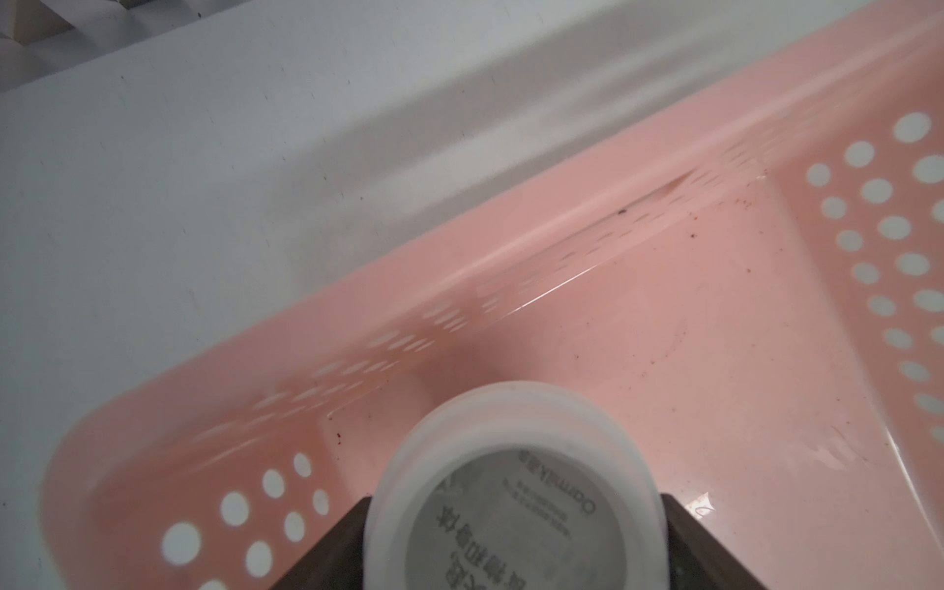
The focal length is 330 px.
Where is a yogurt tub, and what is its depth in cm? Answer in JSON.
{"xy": [572, 519], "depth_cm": 8.4}
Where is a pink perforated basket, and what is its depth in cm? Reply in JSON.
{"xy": [709, 275], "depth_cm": 15.6}
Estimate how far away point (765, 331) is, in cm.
15.6
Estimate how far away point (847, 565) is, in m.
0.153
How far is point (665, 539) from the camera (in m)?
0.076
